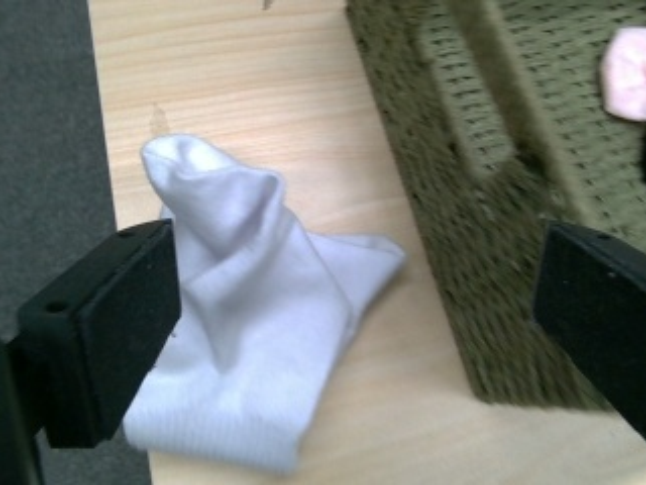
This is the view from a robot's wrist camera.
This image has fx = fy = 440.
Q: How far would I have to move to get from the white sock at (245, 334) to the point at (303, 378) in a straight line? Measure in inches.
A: 1.3
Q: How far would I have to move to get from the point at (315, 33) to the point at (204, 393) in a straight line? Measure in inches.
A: 8.8
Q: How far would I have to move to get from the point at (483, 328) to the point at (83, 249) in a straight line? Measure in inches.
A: 33.6
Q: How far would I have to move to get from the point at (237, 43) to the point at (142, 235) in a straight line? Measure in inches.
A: 8.8
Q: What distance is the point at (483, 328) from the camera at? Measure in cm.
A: 20.1
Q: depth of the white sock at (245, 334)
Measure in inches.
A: 8.1
